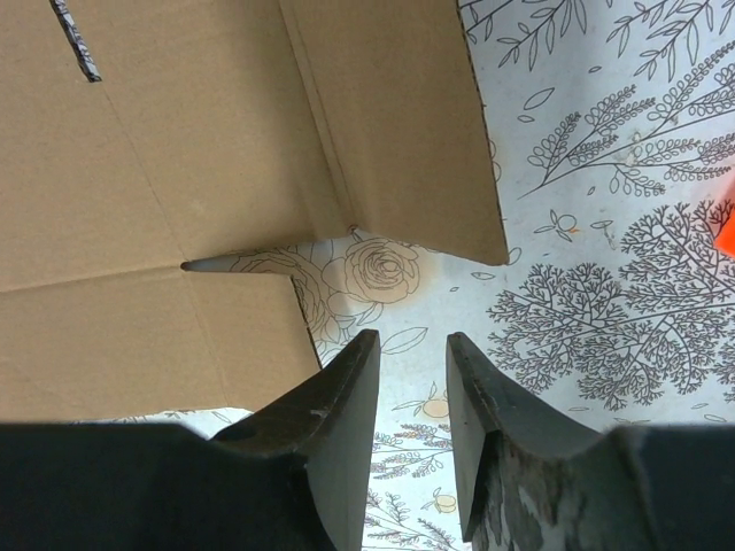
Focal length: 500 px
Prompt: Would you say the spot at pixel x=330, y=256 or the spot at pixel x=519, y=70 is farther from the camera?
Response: The spot at pixel x=330, y=256

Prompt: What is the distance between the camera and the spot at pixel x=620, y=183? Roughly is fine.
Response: 14 cm

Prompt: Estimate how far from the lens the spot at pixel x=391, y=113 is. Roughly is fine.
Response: 12 cm

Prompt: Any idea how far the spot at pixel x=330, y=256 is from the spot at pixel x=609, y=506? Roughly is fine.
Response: 14 cm

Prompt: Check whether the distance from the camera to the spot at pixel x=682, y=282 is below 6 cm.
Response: Nope

